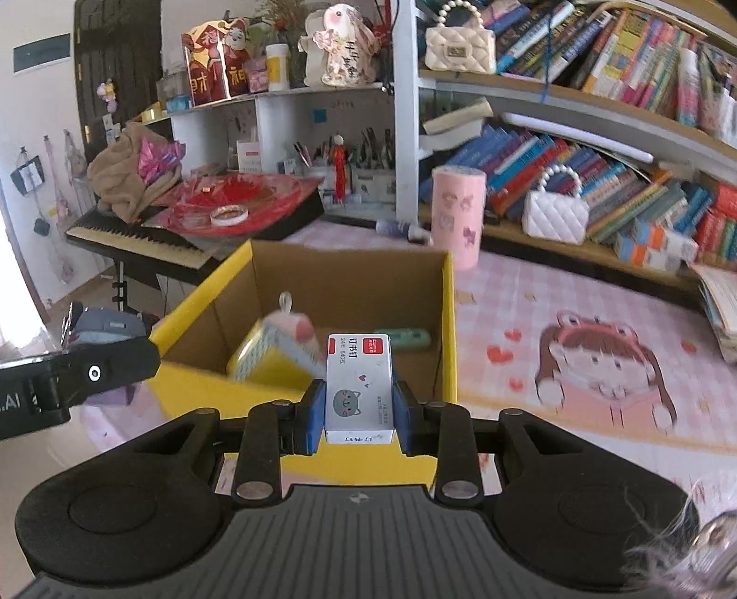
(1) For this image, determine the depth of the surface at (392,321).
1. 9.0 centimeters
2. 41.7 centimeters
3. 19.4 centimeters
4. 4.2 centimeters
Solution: 2.
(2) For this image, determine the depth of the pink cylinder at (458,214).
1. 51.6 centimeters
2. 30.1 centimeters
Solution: 1.
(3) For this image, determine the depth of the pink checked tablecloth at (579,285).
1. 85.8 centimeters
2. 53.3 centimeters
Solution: 2.
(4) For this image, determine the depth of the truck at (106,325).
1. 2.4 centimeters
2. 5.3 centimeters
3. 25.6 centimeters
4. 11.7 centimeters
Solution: 4.
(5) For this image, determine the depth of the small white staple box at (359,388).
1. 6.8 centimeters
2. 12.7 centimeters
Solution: 2.
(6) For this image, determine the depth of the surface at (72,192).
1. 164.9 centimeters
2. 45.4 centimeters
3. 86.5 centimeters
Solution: 1.
